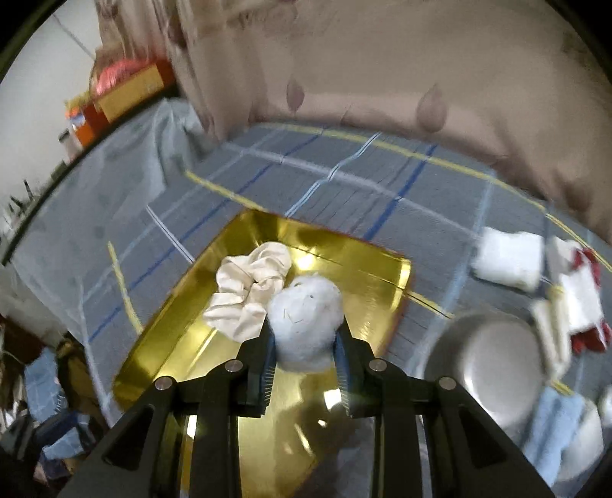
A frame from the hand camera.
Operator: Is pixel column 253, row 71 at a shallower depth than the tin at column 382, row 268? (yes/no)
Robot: No.
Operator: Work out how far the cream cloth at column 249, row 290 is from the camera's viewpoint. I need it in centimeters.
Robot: About 19.6 cm.
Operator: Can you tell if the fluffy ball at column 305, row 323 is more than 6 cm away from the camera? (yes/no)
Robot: Yes.
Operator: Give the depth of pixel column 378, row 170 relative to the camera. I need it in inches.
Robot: About 12.2 in.
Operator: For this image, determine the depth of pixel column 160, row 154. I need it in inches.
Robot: About 25.9 in.
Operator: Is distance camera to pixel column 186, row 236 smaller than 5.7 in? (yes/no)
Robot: No.
